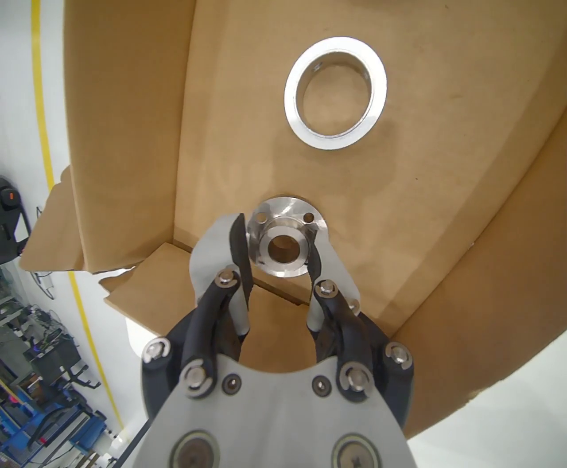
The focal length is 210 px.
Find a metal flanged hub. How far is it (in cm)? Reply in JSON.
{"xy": [278, 246], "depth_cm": 13.4}
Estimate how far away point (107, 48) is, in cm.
9.8
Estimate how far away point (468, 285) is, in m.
0.109
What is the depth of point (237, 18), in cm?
11.0
